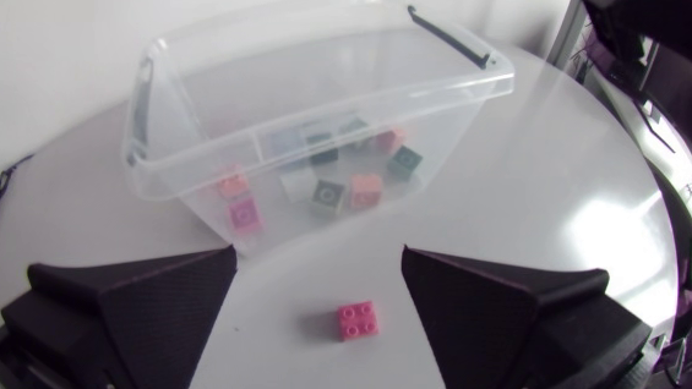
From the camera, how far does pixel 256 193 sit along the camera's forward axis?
0.173 m

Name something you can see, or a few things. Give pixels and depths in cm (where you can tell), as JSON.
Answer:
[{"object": "container", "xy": [183, 197]}, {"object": "red brick", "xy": [355, 322], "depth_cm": 22.2}]

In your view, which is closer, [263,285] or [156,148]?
[156,148]

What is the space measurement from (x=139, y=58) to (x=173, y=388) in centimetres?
54.1

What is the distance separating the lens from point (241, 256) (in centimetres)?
26.4

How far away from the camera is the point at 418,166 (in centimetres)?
26.0

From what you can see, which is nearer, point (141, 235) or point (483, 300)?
point (483, 300)

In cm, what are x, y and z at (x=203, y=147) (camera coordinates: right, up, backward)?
(-6.3, 2.1, -11.1)

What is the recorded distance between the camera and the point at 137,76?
6.25 inches

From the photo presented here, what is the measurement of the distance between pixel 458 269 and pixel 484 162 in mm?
340

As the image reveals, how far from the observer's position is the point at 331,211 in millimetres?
256

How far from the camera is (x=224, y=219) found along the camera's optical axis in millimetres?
182

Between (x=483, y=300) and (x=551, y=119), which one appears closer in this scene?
(x=483, y=300)

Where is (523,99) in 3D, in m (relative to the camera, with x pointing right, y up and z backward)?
(0.381, 0.192, -0.475)

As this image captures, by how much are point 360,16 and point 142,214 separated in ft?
1.159

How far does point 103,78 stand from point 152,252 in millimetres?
379

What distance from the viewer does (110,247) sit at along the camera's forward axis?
9.69 inches

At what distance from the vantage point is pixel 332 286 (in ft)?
0.844
